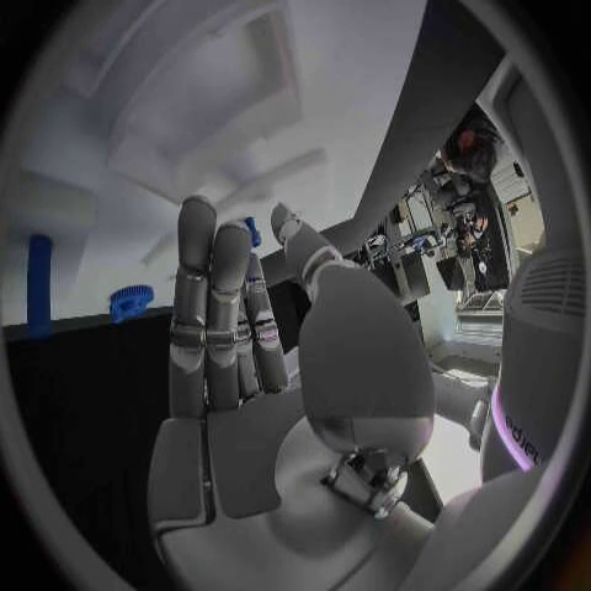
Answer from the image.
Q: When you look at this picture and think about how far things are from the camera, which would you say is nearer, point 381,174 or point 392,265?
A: point 381,174
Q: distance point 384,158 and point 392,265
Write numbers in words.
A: forty-eight inches
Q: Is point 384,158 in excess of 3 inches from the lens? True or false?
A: true
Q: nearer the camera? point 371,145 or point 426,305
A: point 371,145
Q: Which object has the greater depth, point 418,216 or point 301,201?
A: point 418,216
